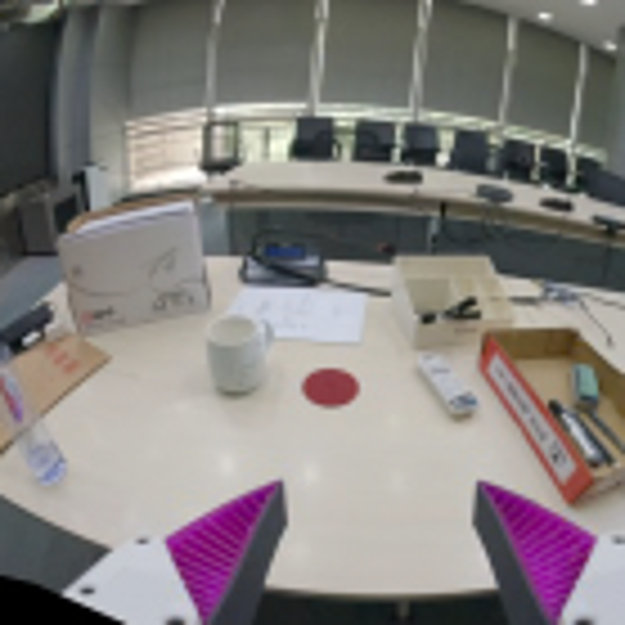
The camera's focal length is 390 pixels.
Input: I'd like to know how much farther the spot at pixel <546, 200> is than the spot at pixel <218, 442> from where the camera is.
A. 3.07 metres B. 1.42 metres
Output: B
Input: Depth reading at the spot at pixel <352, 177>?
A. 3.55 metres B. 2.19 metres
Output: B
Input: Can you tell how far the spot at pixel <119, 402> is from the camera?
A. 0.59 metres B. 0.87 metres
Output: A
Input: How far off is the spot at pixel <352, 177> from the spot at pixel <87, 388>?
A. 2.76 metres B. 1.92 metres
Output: B
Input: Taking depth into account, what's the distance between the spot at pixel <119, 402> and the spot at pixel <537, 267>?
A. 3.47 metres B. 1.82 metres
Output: A
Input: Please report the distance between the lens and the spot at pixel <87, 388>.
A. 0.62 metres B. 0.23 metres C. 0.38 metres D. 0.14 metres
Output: A
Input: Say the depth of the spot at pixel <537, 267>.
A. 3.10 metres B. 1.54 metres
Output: A
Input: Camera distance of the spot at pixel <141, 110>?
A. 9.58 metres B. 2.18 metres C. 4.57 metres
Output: C
